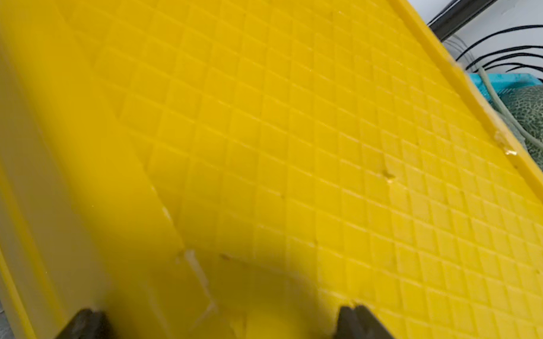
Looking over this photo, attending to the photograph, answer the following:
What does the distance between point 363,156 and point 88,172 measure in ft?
0.30

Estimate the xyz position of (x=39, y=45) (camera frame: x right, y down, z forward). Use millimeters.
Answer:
(-54, -27, 83)

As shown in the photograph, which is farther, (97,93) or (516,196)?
(516,196)

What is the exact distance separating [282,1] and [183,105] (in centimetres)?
6.8

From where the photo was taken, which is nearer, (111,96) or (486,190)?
(111,96)

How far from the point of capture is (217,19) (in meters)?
0.12

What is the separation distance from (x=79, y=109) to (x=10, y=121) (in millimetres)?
31

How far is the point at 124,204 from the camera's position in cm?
8.2

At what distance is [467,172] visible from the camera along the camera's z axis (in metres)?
0.17

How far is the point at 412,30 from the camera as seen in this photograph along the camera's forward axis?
196mm

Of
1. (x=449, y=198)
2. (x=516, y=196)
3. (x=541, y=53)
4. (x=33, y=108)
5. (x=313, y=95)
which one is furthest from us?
(x=541, y=53)

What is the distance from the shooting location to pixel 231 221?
101 millimetres

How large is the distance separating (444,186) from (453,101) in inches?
1.95

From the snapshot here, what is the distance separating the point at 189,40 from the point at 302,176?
0.166ft

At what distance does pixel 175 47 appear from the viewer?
110 millimetres

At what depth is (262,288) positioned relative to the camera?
9.9 centimetres

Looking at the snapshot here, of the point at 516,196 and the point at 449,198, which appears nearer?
the point at 449,198

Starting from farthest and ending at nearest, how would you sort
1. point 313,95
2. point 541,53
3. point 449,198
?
point 541,53, point 449,198, point 313,95

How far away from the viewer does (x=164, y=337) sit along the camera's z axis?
0.257ft

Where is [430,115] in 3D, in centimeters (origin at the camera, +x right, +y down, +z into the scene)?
(6.5, -2.3, 17.4)

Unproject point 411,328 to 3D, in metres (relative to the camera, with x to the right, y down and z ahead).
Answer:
(0.036, 0.038, 0.121)

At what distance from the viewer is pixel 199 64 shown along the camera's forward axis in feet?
0.37

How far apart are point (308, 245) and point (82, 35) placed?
7.9cm
